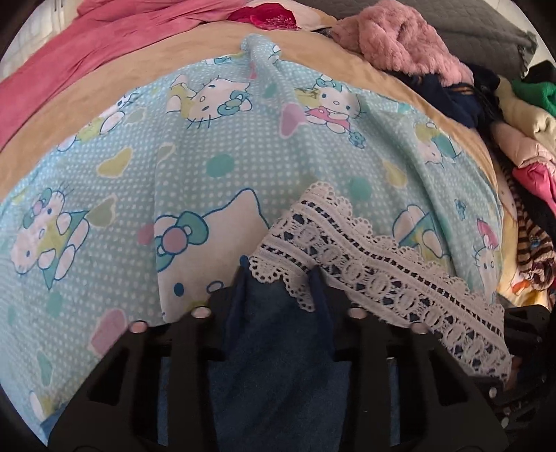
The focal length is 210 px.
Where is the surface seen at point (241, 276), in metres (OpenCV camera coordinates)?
(-0.018, 0.026, 0.101)

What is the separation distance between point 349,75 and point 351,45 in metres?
0.32

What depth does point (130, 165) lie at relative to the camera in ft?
0.46

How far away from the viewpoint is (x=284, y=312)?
9.6cm

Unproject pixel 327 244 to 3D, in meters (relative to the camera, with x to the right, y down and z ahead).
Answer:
(0.025, 0.012, 0.108)

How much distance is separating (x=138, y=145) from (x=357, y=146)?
0.20 m

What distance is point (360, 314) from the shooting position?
0.07 m

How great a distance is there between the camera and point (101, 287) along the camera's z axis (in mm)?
96

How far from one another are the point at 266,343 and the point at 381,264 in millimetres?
72

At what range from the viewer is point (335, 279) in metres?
0.10

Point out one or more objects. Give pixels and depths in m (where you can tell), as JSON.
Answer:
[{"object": "white lace hem", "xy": [347, 250]}, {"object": "light blue cartoon-print sheet", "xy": [138, 156], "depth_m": 0.146}, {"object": "pants", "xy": [278, 347], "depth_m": 0.087}, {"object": "pink quilt", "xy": [87, 52]}, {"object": "fluffy pink garment", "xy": [399, 38]}]

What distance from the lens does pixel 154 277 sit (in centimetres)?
10.7

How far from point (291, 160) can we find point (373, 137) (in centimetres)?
11.6

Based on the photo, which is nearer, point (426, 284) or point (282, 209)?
point (426, 284)

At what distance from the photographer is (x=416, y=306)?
0.09 meters

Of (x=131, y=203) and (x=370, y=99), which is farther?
(x=370, y=99)

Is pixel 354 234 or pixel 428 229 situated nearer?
pixel 354 234

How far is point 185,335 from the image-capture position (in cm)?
6.2
